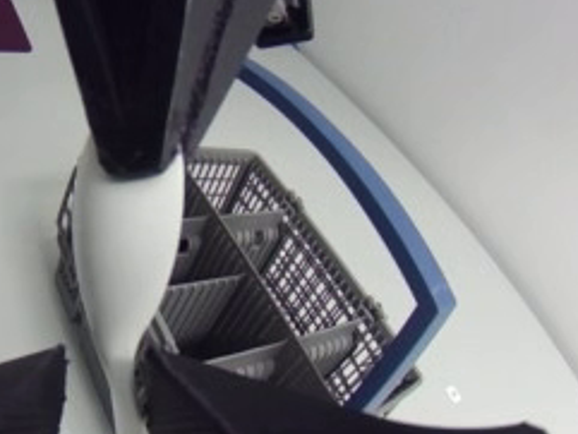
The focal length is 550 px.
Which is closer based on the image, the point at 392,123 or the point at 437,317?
the point at 437,317

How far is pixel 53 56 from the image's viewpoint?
2.117 feet

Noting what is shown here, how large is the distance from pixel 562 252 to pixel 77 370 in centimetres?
63.9

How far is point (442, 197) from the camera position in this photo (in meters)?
0.849

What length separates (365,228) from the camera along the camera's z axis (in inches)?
25.72

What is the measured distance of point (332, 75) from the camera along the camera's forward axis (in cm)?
101.4

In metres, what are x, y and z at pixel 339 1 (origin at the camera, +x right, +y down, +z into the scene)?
(0.114, -0.397, 0.974)

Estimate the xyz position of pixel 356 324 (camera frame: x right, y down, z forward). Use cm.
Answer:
(4.4, 6.6, 33.6)

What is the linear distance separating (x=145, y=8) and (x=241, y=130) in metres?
0.623

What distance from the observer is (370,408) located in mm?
256

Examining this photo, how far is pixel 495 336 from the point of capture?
61.9cm

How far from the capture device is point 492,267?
742 mm

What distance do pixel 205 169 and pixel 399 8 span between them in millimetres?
624

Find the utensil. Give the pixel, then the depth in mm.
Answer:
(121, 269), 87 mm

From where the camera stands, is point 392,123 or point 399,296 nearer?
point 399,296

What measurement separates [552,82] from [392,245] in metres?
0.593

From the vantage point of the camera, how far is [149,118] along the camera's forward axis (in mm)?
80
